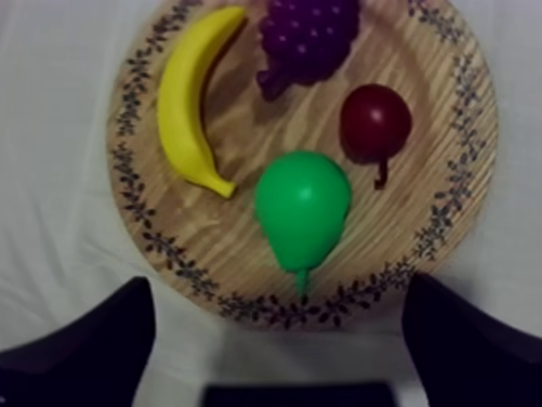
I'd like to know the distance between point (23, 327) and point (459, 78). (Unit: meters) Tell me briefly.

Point (23, 327) and point (459, 78) are 0.508 meters apart.

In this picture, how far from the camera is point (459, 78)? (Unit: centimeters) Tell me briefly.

The distance between the lens and point (459, 78) is 28.4 centimeters.

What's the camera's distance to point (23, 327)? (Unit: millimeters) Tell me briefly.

From where the picture was taken, point (23, 327) is about 410 millimeters away.

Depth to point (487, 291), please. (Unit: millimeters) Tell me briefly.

The depth of point (487, 291) is 281 millimeters.

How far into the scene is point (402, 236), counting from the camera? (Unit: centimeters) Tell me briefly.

Along the camera's viewing axis, point (402, 236) is 29.5 centimeters out.

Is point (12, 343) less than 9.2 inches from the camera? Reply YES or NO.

NO

